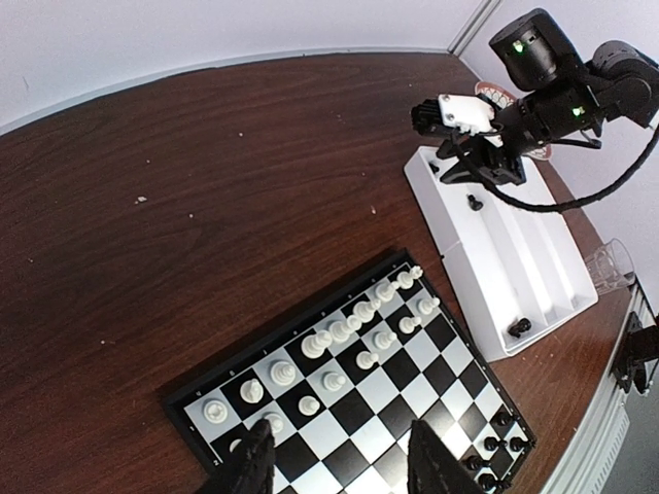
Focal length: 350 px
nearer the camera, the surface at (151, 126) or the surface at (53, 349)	surface at (53, 349)
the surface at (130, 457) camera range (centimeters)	20.8
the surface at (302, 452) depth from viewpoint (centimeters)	24.5
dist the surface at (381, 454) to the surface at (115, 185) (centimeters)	35.6
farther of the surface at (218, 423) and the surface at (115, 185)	surface at (115, 185)
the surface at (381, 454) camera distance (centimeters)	26.5
